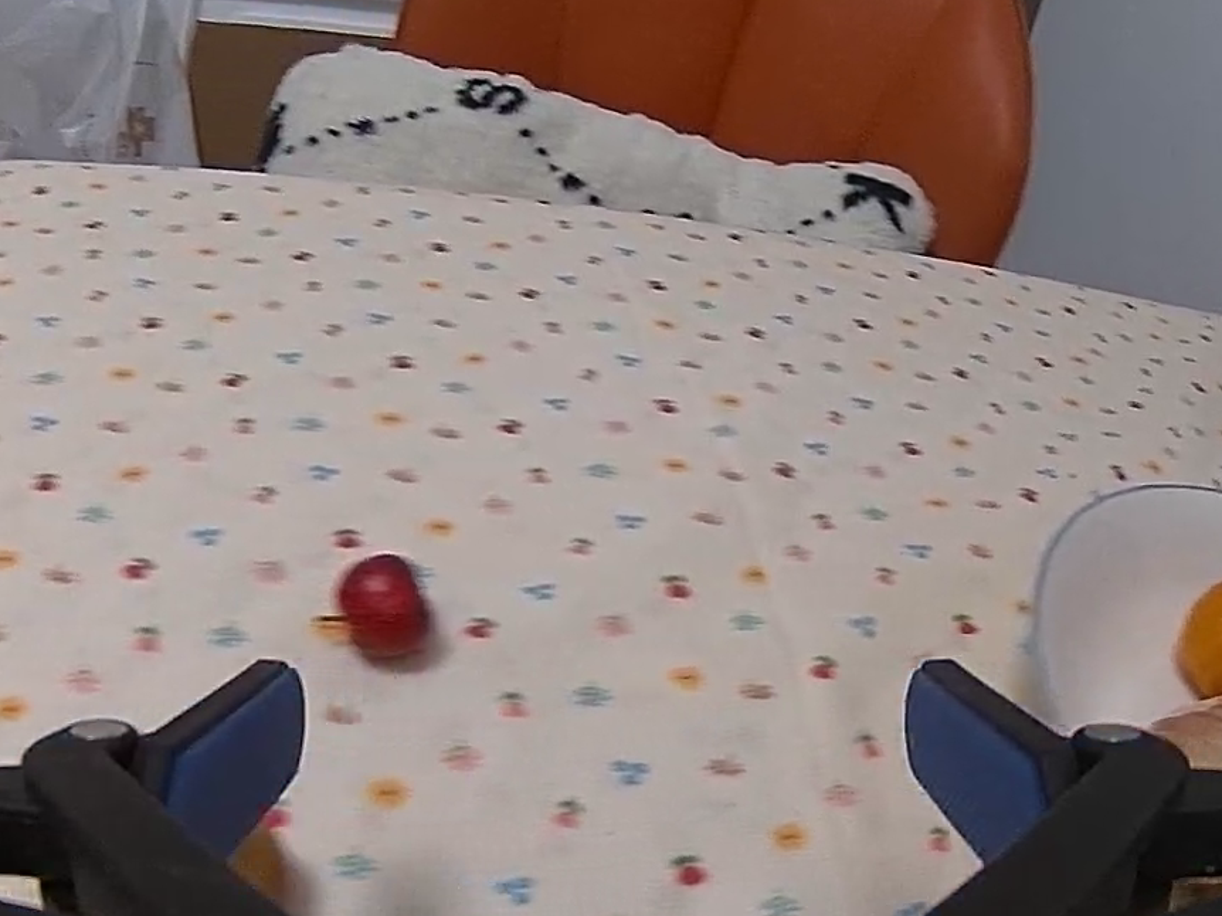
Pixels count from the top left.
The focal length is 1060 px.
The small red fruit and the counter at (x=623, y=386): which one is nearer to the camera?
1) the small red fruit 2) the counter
1) the small red fruit
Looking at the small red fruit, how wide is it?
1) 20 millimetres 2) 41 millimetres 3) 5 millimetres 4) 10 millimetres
1) 20 millimetres
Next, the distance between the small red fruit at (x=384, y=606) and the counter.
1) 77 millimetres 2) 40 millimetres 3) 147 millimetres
3) 147 millimetres
